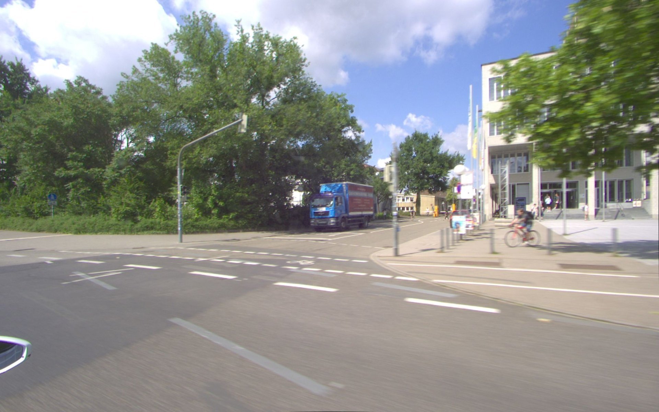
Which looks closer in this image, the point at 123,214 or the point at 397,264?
the point at 397,264

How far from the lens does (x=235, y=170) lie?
32.5 metres

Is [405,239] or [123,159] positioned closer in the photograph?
[405,239]

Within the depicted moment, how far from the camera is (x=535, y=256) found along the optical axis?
35.2 ft

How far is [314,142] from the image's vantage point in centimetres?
3528

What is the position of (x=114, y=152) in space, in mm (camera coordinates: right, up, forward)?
(-17240, 4622, 26935)

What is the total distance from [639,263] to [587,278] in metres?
2.60

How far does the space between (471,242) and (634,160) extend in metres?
38.8

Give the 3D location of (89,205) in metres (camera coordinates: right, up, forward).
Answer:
(-18.81, 0.49, 26.39)

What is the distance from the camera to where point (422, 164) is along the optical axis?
228 ft

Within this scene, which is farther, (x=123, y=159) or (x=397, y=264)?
(x=123, y=159)

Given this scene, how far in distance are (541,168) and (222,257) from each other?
1055 cm

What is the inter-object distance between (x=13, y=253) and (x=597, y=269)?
2035 cm

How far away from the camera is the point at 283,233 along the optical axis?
2531cm

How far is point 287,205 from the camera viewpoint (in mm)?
30001

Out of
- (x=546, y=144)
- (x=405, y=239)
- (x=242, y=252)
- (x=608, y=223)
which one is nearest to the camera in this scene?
(x=546, y=144)

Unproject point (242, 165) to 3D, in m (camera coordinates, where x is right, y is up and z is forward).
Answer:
(-7.19, 3.70, 27.73)

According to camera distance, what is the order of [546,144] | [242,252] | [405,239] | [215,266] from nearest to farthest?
[215,266] < [546,144] < [242,252] < [405,239]

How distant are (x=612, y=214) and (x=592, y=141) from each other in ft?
113

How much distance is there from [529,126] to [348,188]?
1798 centimetres

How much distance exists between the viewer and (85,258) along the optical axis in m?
11.6

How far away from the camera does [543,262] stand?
31.4 feet

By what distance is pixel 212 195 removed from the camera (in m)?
25.3
